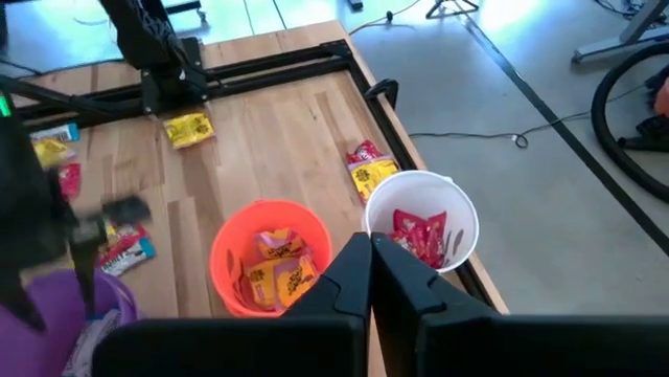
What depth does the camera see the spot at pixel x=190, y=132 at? Looks like 25.2 inches.
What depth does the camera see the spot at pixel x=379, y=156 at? Looks like 24.4 inches.
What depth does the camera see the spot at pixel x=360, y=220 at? Looks like 22.1 inches.
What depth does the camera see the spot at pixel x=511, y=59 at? Looks like 84.0 inches.
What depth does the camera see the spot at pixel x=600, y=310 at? Looks like 52.2 inches.
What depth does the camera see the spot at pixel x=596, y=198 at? Looks like 63.0 inches.
